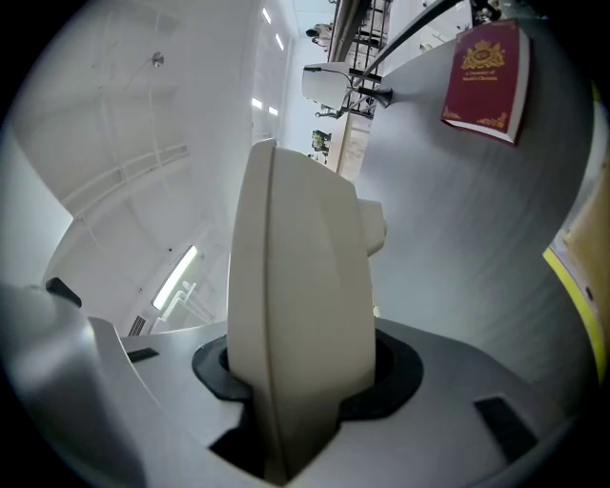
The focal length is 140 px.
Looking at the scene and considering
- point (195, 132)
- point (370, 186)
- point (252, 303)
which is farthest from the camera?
point (195, 132)

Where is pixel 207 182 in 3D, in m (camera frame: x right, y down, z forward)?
(-2.114, -1.289, 2.567)

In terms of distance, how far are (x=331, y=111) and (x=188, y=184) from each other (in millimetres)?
4853

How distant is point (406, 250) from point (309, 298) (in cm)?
40.3

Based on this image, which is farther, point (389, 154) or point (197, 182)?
point (197, 182)

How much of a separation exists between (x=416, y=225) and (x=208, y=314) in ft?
11.883

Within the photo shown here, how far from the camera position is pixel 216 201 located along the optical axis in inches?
113.73

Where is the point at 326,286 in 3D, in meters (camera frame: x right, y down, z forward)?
(0.010, 0.021, 0.067)

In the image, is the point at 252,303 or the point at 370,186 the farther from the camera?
the point at 370,186

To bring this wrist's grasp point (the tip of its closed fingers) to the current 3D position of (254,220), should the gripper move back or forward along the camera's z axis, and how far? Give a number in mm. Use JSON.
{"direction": "back", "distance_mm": 39}

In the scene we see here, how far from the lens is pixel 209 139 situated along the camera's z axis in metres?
1.999

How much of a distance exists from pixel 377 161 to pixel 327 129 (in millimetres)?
7719

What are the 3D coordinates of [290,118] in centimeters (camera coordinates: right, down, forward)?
(-77.2, -607.8, 566.6)

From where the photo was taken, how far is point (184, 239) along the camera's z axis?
8.055 ft

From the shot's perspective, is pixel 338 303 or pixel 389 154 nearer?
pixel 338 303

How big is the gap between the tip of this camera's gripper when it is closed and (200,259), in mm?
3332

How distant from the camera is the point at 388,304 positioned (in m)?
0.395

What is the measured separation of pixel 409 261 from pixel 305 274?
1.276 ft

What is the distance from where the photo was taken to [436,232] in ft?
0.832

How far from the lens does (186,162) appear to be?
6.828 ft

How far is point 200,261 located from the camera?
2697mm

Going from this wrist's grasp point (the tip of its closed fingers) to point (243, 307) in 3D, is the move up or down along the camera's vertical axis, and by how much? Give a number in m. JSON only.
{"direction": "up", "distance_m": 0.023}

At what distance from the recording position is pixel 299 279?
66 millimetres

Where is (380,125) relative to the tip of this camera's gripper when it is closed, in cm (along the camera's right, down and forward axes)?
(35.2, -59.6, 39.7)

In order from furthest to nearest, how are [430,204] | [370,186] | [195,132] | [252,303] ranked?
1. [195,132]
2. [370,186]
3. [430,204]
4. [252,303]

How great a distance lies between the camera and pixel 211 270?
3268mm

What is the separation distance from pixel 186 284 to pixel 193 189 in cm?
207.8
